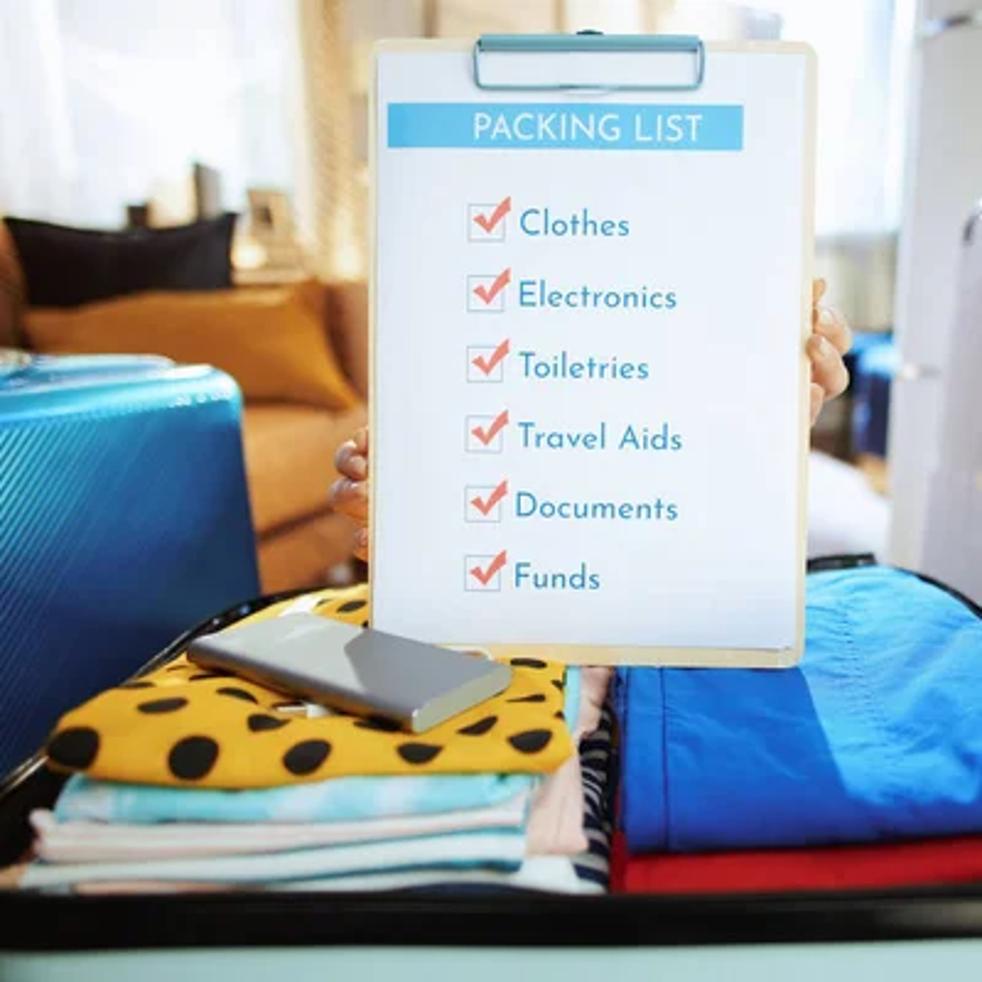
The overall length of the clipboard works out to 32.4 cm.
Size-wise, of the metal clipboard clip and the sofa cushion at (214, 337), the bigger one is the sofa cushion.
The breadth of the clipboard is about 22.5 cm.
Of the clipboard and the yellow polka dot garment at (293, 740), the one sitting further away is the clipboard.
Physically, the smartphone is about 14.6 cm in length.
